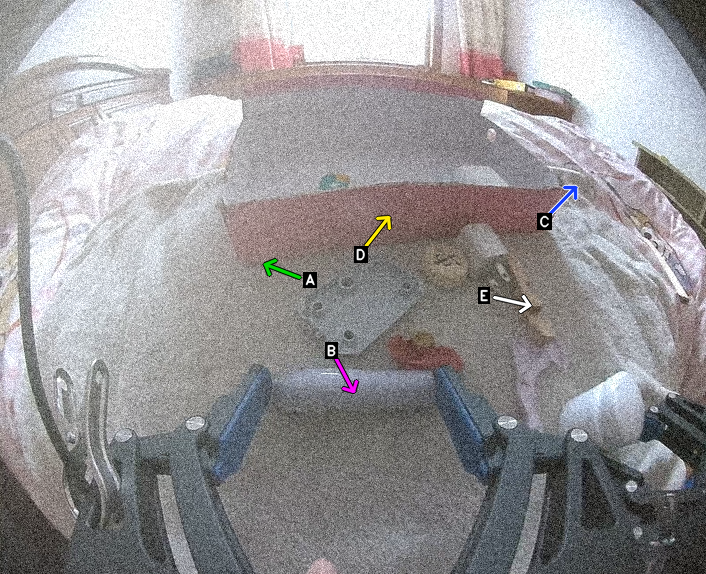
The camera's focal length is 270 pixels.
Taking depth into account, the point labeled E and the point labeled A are 0.168 meters apart.
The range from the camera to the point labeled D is 0.160 meters.
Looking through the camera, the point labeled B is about 0.102 meters away.
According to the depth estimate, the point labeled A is 0.169 meters from the camera.
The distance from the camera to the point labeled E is 0.138 meters.
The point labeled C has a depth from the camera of 0.285 meters.
